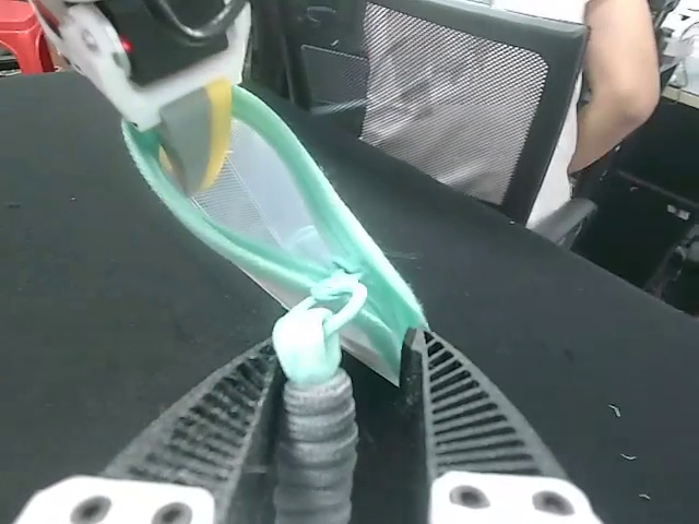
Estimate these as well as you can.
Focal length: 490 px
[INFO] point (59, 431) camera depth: 0.249 m
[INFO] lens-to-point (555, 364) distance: 0.326 m
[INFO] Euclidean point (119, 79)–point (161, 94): 0.012 m
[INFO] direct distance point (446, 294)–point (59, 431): 0.251 m
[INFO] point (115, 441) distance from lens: 0.249 m
